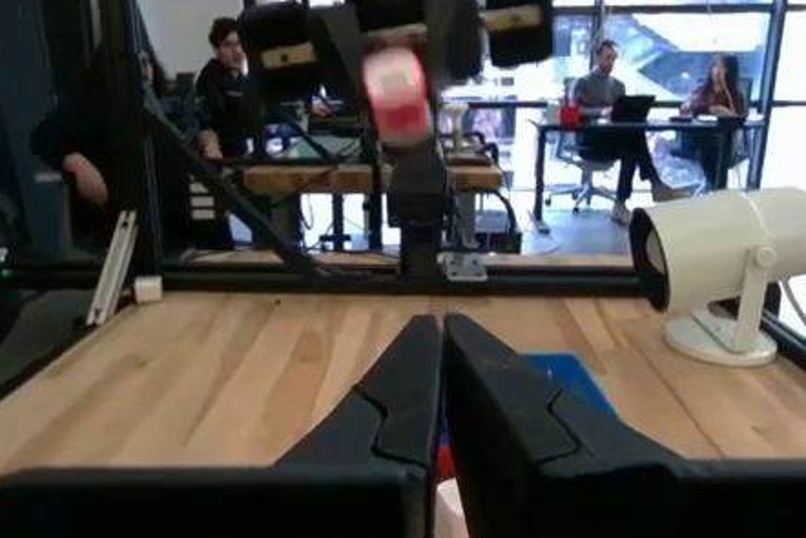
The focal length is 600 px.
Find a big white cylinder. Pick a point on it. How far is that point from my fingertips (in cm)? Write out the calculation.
Where the fingertips would meet: pixel (451, 345), depth: about 10.9 cm
Big white cylinder: pixel (695, 237), depth: about 54.8 cm
Ahead = object depth - fingertip depth = 54.8 - 10.9 = 43.9 cm
Right of the fingertips: about 26.9 cm
Down from the fingertips: about -2.4 cm
Total distance = sqrt(ahead^2 + right^2 + down^2) = sqrt(43.9^2 + 26.9^2 + (-2.4)^2) = 51.5 cm
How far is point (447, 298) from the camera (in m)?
0.745
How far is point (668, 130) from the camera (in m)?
3.601
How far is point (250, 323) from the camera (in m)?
0.677
